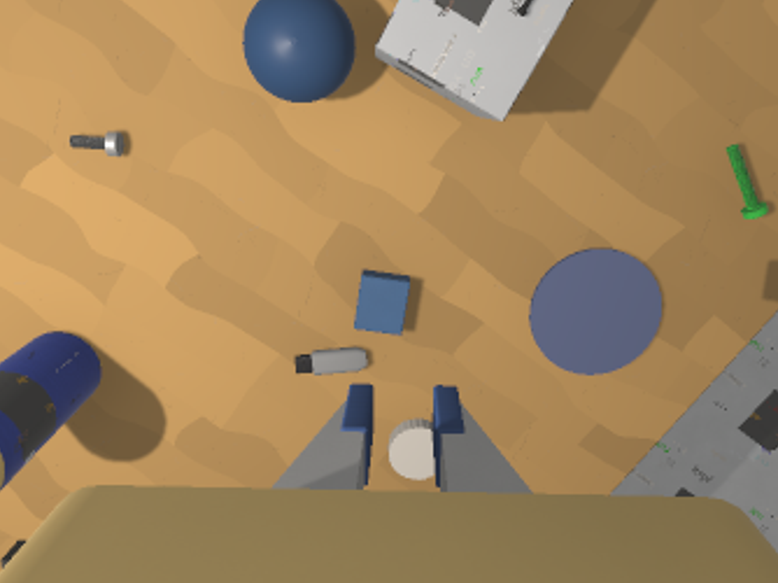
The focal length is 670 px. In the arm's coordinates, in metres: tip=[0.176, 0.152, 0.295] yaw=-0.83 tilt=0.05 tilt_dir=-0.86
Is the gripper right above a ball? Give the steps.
Ball: at (299, 43)
Spot straight below the gripper: (386, 222)
Error right in the picture ≈ -0.047 m
Error up in the picture ≈ 0.107 m
Picture right, in the arm's axes = (cos(yaw), sin(yaw)) = (cos(-0.83), sin(-0.83)) = (0.675, -0.738)
Picture up, in the arm's axes = (-sin(yaw), cos(yaw)) = (0.738, 0.675)
Move = error right × picture right + error up × picture up = -0.047 × (0.675, -0.738) + 0.107 × (0.738, 0.675) = (0.047, 0.107) m
New position = tip + move = (0.176, 0.152) + (0.047, 0.107) = (0.223, 0.259) m
Length of the move = √(0.047² + 0.107²) = 0.117 m
Lined up (within 0.02 m)? 0.117 ≥ 0.02, so no
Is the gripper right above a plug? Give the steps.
Plug: at (331, 360)
Spot straight below the gripper: (386, 222)
Error right in the picture ≈ -0.038 m
Error up in the picture ≈ -0.093 m
Picture right, in the arm's axes = (cos(yaw), sin(yaw)) = (cos(-0.83), sin(-0.83)) = (0.675, -0.738)
Picture up, in the arm's axes = (-sin(yaw), cos(yaw)) = (0.738, 0.675)
Move = error right × picture right + error up × picture up = -0.038 × (0.675, -0.738) + (-0.093) × (0.738, 0.675) = (-0.094, -0.035) m
New position = tip + move = (0.176, 0.152) + (-0.094, -0.035) = (0.082, 0.117) m
Length of the move = √((-0.094)² + (-0.035)²) = 0.100 m
Lined up (within 0.02 m)? 0.100 ≥ 0.02, so no
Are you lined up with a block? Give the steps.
Block: at (383, 301)
Spot straight below the gripper: (386, 222)
Error right in the picture ≈ -0.003 m
Error up in the picture ≈ -0.049 m
Picture right, in the arm's axes = (cos(yaw), sin(yaw)) = (cos(-0.83), sin(-0.83)) = (0.675, -0.738)
Picture up, in the arm's axes = (-sin(yaw), cos(yaw)) = (0.738, 0.675)
Move = error right × picture right + error up × picture up = -0.003 × (0.675, -0.738) + (-0.049) × (0.738, 0.675) = (-0.038, -0.031) m
New position = tip + move = (0.176, 0.152) + (-0.038, -0.031) = (0.138, 0.121) m
Length of the move = √((-0.038)² + (-0.031)²) = 0.049 m
Lined up (within 0.02 m)? 0.049 ≥ 0.02, so no
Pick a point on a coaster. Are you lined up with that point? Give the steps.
Coaster: at (595, 311)
Spot straight below the gripper: (386, 222)
Error right in the picture ≈ 0.143 m
Error up in the picture ≈ -0.060 m
Picture right, in the arm's axes = (cos(yaw), sin(yaw)) = (cos(-0.83), sin(-0.83)) = (0.675, -0.738)
Picture up, in the arm's axes = (-sin(yaw), cos(yaw)) = (0.738, 0.675)
Move = error right × picture right + error up × picture up = 0.143 × (0.675, -0.738) + (-0.060) × (0.738, 0.675) = (0.052, -0.146) m
New position = tip + move = (0.176, 0.152) + (0.052, -0.146) = (0.228, 0.006) m
Length of the move = √(0.052² + (-0.146)²) = 0.155 m
Lined up (within 0.02 m)? 0.155 ≥ 0.02, so no
